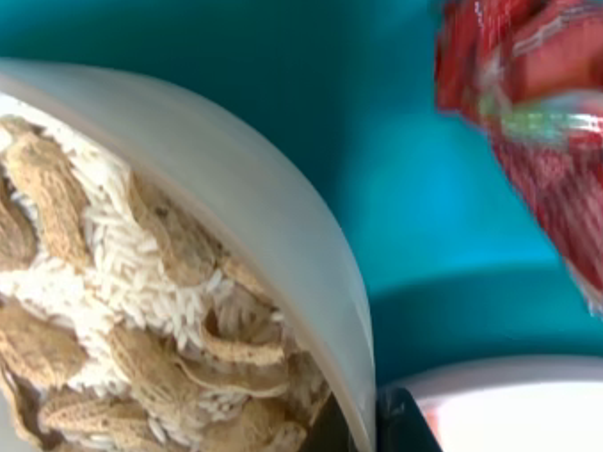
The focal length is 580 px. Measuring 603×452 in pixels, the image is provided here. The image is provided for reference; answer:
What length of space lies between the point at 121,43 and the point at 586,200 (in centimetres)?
9.4

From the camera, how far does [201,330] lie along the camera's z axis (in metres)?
0.110

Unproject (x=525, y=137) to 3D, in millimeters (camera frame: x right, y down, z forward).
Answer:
(28, -11, 69)

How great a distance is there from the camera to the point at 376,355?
14.5cm

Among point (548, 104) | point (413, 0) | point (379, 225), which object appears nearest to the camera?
point (548, 104)

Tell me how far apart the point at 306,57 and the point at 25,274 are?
6.9 centimetres

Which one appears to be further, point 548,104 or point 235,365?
point 235,365

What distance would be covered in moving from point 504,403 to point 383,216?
0.050 metres

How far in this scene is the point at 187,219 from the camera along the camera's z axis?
100 mm

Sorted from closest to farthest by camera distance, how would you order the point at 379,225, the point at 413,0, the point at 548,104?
the point at 548,104 → the point at 413,0 → the point at 379,225

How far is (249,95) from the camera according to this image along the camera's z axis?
0.121m

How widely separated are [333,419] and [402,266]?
0.059m

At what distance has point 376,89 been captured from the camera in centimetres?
11.6

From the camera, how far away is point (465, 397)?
0.128 m

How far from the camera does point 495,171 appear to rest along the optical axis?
11.9 centimetres

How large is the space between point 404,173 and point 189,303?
5.1cm

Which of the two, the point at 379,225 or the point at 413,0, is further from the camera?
the point at 379,225

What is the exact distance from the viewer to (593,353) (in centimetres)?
13.3

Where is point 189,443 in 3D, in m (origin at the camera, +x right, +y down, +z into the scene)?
(-0.023, 0.045, 0.125)

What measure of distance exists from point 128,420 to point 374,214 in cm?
6.7

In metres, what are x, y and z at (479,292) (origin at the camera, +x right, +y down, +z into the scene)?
(0.042, 0.016, 0.132)

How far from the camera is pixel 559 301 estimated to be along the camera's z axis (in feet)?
0.423
